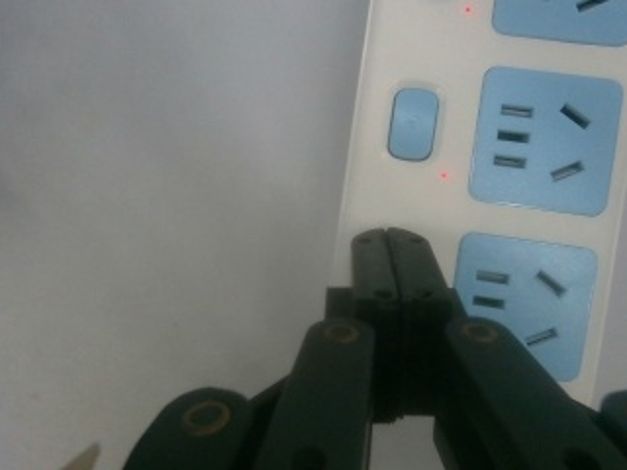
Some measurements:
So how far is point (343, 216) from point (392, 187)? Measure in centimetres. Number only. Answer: 1.5
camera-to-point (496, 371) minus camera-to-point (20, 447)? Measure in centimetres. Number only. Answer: -9.7
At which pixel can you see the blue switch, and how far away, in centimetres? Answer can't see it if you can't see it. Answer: (414, 124), 10.8 cm
